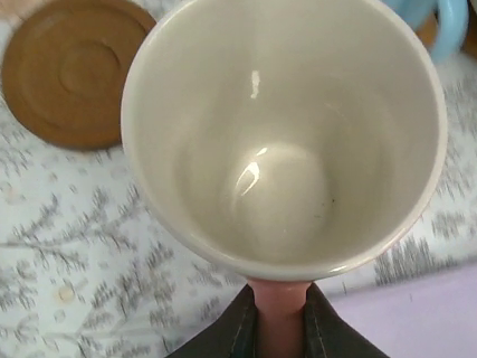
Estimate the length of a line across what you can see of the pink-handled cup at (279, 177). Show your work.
Actual size: about 7.5 cm
Opposite edges: (176, 237), (439, 87)
Size in pixels = sqrt((439 - 176)^2 + (237 - 87)^2) = 303 px
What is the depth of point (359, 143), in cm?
14.4
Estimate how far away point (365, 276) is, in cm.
27.4
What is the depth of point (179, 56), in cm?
11.7
